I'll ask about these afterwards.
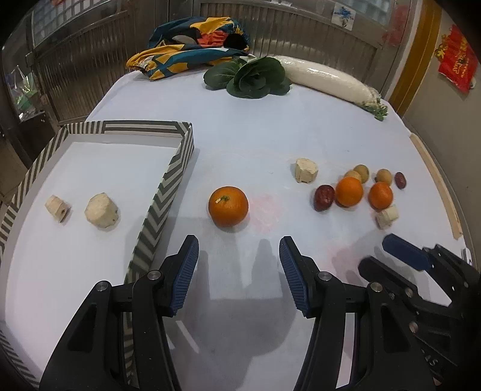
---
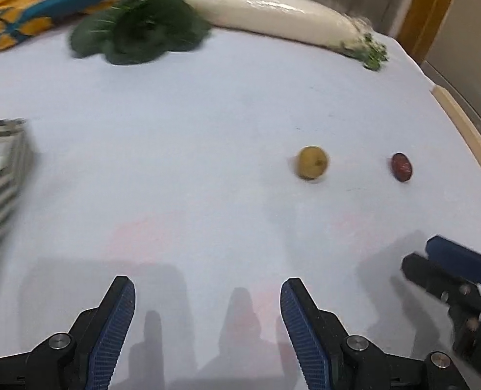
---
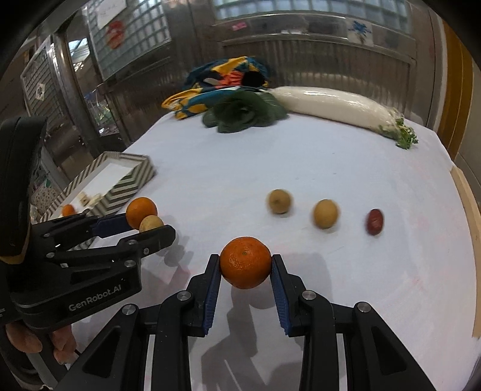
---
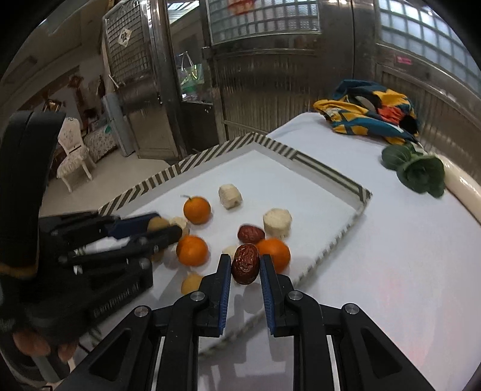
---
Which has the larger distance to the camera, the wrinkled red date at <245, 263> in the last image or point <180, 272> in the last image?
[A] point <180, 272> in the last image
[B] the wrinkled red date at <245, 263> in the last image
A
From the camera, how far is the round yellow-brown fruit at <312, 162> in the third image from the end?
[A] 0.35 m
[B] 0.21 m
B
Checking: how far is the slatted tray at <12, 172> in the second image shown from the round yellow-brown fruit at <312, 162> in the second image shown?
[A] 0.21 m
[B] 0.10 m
A
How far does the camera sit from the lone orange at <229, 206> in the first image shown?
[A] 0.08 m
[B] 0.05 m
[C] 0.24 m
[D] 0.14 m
D
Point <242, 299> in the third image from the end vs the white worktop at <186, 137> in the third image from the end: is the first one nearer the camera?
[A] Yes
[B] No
A
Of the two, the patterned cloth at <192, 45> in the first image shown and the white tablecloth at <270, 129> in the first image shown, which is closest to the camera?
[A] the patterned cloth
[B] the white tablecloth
B
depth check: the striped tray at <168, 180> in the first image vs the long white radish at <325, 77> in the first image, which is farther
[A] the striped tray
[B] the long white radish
B
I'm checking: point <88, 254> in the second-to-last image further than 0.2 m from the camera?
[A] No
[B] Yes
A
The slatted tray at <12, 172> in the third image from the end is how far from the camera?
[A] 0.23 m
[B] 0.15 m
B
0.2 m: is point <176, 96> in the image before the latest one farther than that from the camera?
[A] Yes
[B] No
A
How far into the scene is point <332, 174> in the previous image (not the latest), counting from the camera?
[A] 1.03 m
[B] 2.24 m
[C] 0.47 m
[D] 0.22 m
D
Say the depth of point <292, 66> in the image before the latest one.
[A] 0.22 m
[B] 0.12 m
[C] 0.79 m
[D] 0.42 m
D
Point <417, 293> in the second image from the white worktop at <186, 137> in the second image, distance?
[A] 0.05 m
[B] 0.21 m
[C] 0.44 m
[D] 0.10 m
B
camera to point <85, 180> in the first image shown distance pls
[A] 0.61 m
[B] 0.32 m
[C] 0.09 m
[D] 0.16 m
D
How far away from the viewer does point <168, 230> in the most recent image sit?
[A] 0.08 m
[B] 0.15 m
B
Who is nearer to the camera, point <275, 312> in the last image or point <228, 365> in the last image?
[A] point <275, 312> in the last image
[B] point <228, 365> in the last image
A
